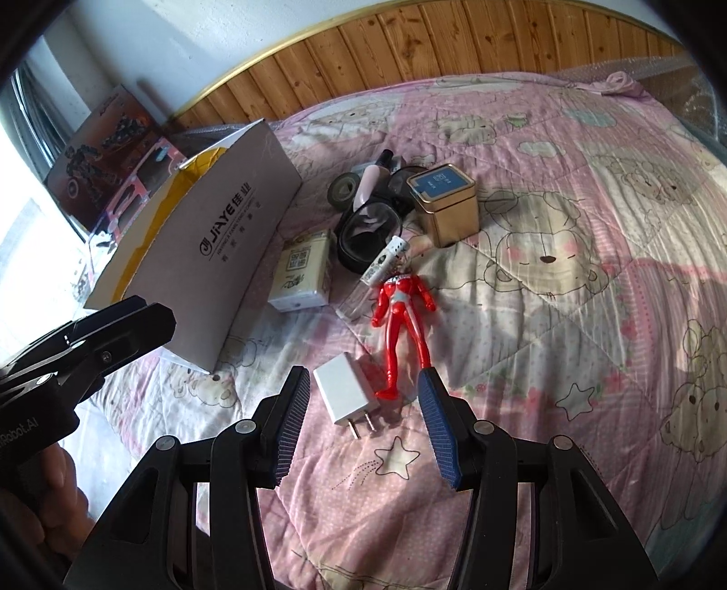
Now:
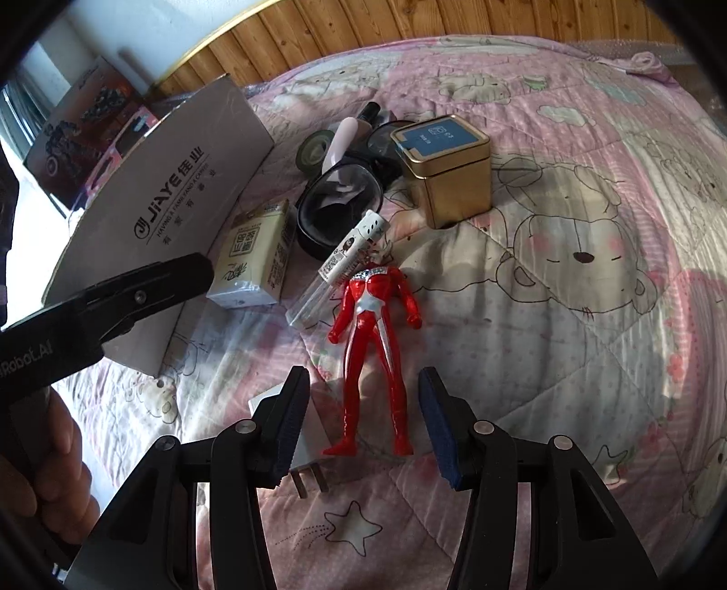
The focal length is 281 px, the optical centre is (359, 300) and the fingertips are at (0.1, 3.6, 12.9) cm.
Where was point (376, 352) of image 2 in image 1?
[406, 330]
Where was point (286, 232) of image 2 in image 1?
[330, 253]
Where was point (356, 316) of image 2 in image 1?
[391, 305]
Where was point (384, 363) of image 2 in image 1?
[412, 336]
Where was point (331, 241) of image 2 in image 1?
[366, 259]
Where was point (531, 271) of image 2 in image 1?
[509, 271]
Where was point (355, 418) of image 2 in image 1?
[395, 374]
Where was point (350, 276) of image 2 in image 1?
[383, 281]
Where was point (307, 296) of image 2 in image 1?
[351, 298]
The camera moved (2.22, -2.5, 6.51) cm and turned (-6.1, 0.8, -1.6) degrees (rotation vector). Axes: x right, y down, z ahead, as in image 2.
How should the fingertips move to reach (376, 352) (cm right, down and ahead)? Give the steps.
In image 1: (406, 330)
Lens distortion: small
Corrected for the turn = (406, 330) rotated by (6.1, -0.8, 1.6) degrees = (401, 301)
Shift in y = 301 - 352 = -51 px
Pixels from centre = 301 - 300 = 1 px
Depth = (focal length * move down - pixels from centre * move ahead) / shift = (281 * (-2.5) - 1 * 6.51) / (-51) = (-702.5 - 6.51) / (-51) = -709.01 / (-51) = 13.9 cm
Right of the camera = (x - centre x) * depth / focal length = (376 - 359) * 13.9 / 281 = 0.8 cm
Down from the camera = (y - centre y) * depth / focal length = (352 - 300) * 13.9 / 281 = 2.6 cm
Offset = (right, down, depth) - fingertips = (0.8, 2.6, 13.9) - (0.1, 3.6, 12.9) = (0.7, -1.0, 1.0) cm
If I closed now, would that point be between the fingertips? maybe
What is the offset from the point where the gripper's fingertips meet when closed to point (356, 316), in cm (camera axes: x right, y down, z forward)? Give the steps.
In image 1: (391, 305)
Lens distortion: small
Corrected for the turn = (391, 305) rotated by (6.1, -0.8, 1.6) degrees = (387, 276)
Shift in y = 276 - 316 = -40 px
Pixels from centre = 276 - 300 = -24 px
Depth = (focal length * move down - pixels from centre * move ahead) / shift = (281 * (-2.5) - (-24) * 6.51) / (-40) = (-702.5 - (-156.24)) / (-40) = -546.26 / (-40) = 13.7 cm
Right of the camera = (x - centre x) * depth / focal length = (356 - 359) * 13.7 / 281 = -0.1 cm
Down from the camera = (y - centre y) * depth / focal length = (316 - 300) * 13.7 / 281 = 0.8 cm
Offset = (right, down, depth) - fingertips = (-0.1, 0.8, 13.7) - (0.1, 3.6, 12.9) = (-0.2, -2.8, 0.8) cm
If I closed now, would that point be between the fingertips? no
